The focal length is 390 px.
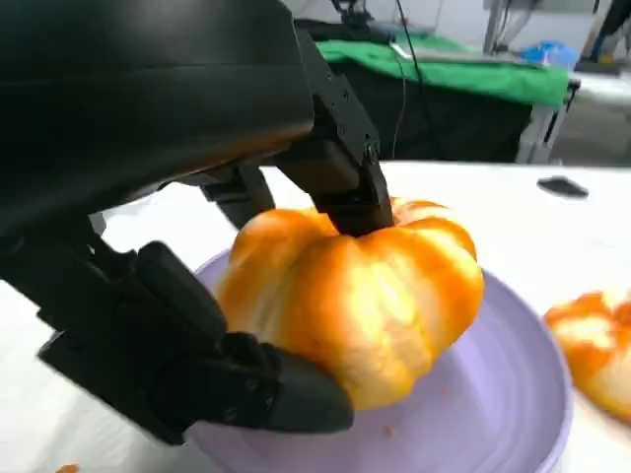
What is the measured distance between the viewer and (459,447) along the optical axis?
0.164 m

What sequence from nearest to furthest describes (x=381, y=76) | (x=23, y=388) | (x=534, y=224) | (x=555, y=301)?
(x=23, y=388) < (x=555, y=301) < (x=534, y=224) < (x=381, y=76)

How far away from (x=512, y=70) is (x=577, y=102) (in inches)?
7.46

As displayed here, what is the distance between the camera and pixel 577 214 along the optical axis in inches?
16.83

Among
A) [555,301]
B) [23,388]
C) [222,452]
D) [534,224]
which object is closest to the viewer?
[222,452]

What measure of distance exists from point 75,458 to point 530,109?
907 mm

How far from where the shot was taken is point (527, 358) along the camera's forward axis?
0.644 ft

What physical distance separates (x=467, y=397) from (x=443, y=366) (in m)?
0.021

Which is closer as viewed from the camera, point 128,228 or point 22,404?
point 22,404

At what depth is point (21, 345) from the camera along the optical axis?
206 mm

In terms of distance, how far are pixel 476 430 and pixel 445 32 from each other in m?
2.108

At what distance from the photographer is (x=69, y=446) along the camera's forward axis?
16.2 cm

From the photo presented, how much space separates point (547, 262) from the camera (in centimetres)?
33.0

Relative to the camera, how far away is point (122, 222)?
0.333 metres

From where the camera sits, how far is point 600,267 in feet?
1.085

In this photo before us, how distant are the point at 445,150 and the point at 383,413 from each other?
2.459ft

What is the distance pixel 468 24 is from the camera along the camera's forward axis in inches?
73.93

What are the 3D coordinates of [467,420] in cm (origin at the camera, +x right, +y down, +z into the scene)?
(6.7, 8.4, 17.7)

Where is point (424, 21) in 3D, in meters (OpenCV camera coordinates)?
(0.508, -1.069, 1.887)

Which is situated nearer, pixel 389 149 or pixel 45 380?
pixel 45 380

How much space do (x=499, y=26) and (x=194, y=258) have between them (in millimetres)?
1392

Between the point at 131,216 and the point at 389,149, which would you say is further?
the point at 389,149

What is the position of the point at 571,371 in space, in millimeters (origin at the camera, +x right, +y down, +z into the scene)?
(130, 70, 199)
